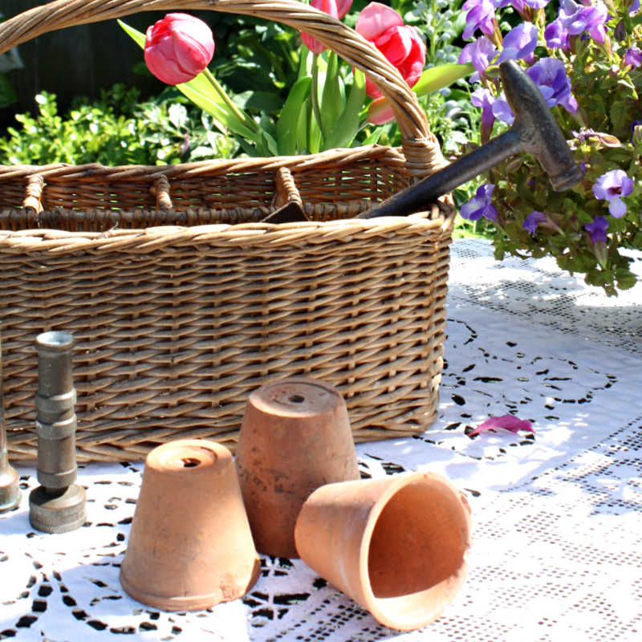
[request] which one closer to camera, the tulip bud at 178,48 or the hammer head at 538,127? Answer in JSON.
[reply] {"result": "hammer head"}
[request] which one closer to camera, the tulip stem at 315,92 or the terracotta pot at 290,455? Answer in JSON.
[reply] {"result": "terracotta pot"}
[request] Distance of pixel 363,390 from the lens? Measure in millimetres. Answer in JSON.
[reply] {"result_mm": 904}
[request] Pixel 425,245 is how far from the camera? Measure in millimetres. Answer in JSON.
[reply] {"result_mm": 902}
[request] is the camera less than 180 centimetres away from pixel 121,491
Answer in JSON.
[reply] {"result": true}
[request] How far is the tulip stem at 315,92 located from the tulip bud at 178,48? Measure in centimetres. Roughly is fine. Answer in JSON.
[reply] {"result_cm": 19}
